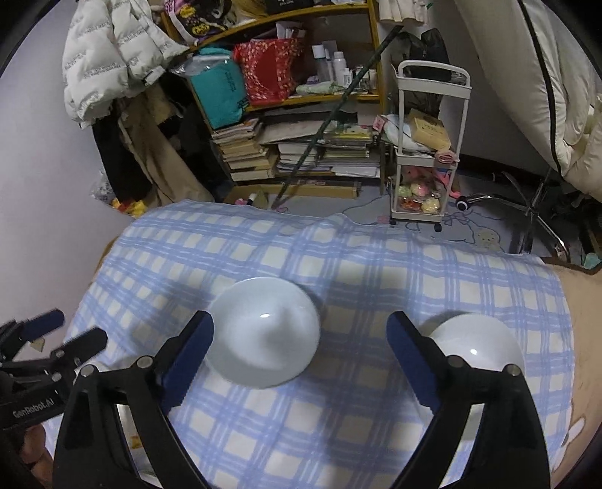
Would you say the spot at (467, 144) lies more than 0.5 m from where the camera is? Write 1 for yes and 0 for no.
1
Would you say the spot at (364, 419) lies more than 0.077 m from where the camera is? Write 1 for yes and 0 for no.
1
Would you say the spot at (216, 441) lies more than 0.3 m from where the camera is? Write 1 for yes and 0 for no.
0
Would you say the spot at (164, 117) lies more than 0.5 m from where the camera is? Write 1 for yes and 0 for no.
1
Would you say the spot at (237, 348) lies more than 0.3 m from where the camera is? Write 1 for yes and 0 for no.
0
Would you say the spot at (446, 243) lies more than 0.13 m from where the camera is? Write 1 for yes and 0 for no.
1
